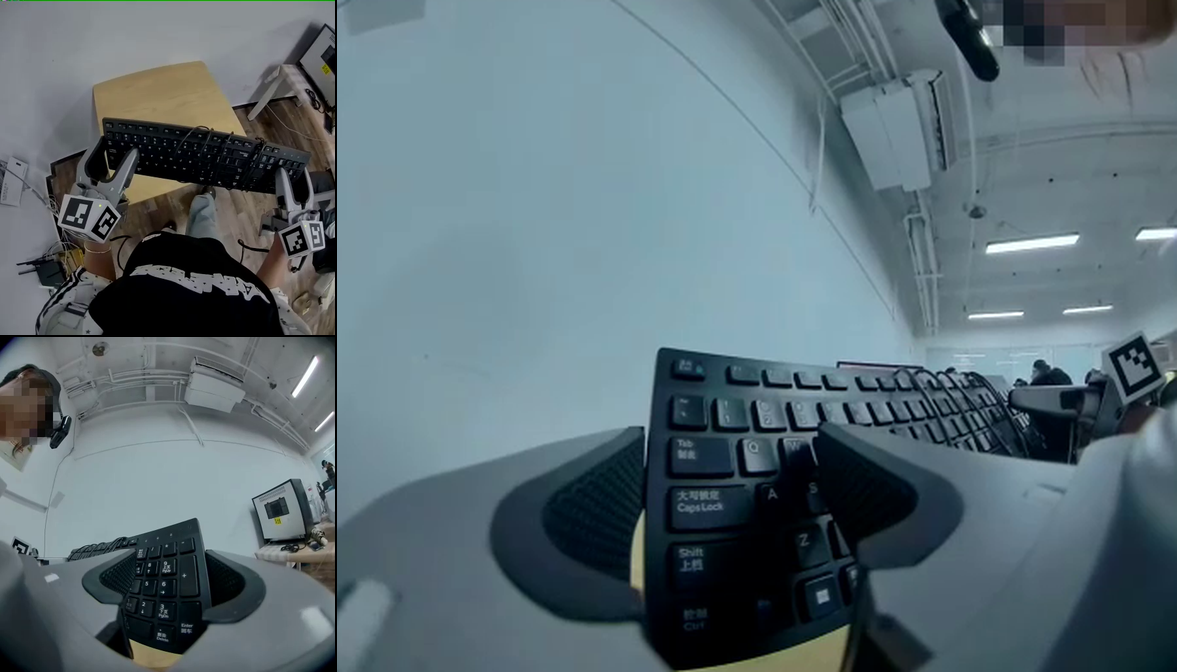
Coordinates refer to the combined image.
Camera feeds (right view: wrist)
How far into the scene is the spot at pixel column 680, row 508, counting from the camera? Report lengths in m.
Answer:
Approximately 0.07 m.
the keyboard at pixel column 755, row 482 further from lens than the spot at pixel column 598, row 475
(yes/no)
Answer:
Yes.
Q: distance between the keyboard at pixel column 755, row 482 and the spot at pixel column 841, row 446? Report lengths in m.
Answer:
Approximately 0.03 m.
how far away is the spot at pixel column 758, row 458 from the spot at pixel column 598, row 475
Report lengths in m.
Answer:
Approximately 0.06 m.
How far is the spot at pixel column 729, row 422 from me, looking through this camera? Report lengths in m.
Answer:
Approximately 0.10 m.
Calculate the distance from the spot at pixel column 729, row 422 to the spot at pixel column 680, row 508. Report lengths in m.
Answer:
Approximately 0.04 m.
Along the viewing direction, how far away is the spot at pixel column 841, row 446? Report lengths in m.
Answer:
Approximately 0.08 m.
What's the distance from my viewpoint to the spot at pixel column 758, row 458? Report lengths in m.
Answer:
Approximately 0.09 m.
